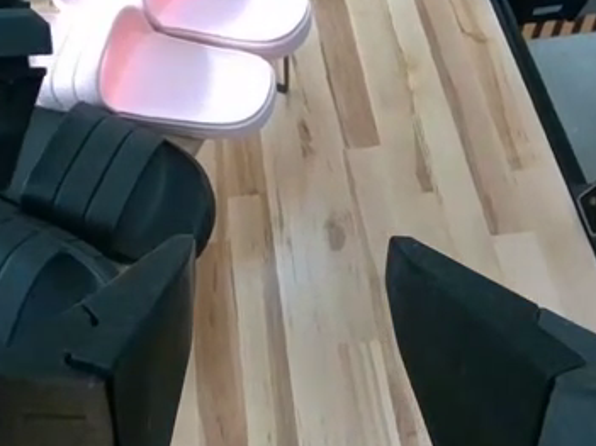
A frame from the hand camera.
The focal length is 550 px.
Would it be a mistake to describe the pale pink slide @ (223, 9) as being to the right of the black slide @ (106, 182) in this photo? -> no
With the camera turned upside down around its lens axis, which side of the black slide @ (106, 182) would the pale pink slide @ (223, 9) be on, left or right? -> left
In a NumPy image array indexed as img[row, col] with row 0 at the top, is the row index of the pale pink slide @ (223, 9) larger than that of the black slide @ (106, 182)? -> no
